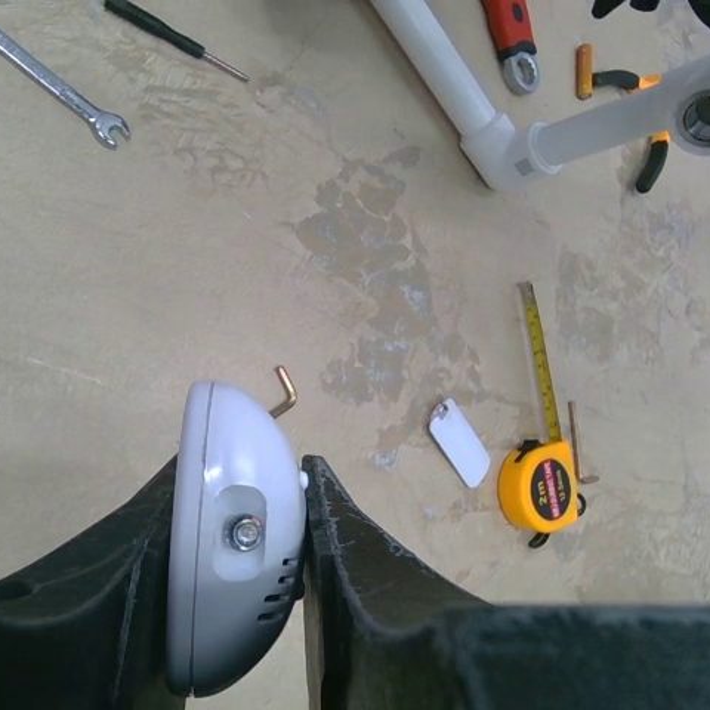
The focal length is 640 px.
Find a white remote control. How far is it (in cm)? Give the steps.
Location: (232, 570)
Edges: (171, 538), (304, 544)
Size in the image = √((304 - 171)² + (544 - 538)²) = 133 px
Actual size ≈ 2.3 cm
Depth = focal length × actual size / size in the image = 640 × 2.3 / 133 = 11.1 cm
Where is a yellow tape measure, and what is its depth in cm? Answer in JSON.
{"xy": [539, 485], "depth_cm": 41.0}
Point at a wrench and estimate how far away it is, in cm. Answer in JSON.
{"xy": [28, 67], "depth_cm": 28.2}
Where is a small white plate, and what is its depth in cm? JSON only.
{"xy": [459, 441], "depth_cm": 39.9}
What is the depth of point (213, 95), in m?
0.333
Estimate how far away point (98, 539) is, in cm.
9.7
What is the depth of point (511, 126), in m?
0.404
